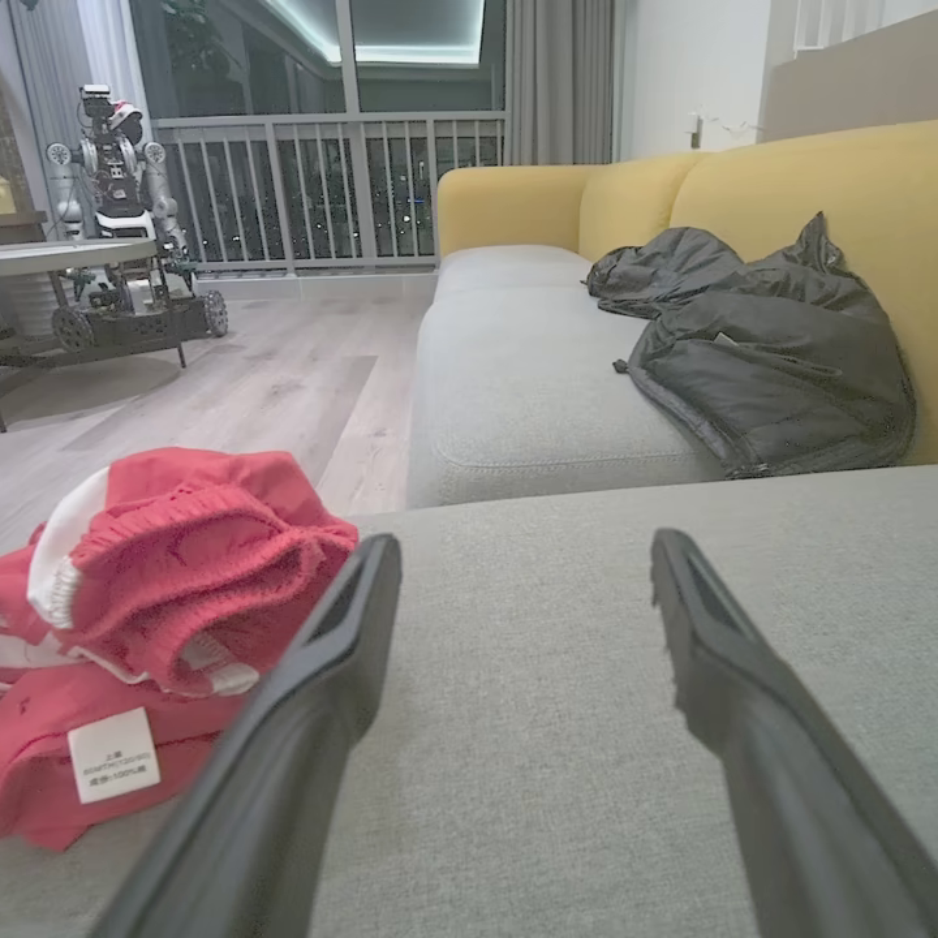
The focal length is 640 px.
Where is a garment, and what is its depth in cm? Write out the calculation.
Pixel: (766, 362)
Edge pixels: (643, 392), (884, 312)
Apparent size = √((884 - 643)² + (392 - 312)²) = 254 px
Physical size ≈ 29.9 cm
Depth = focal length · physical size / apparent size = 640 · 29.9 / 254 = 75.3 cm
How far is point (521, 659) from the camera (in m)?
0.320
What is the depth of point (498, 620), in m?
0.352
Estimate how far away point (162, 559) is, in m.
0.239
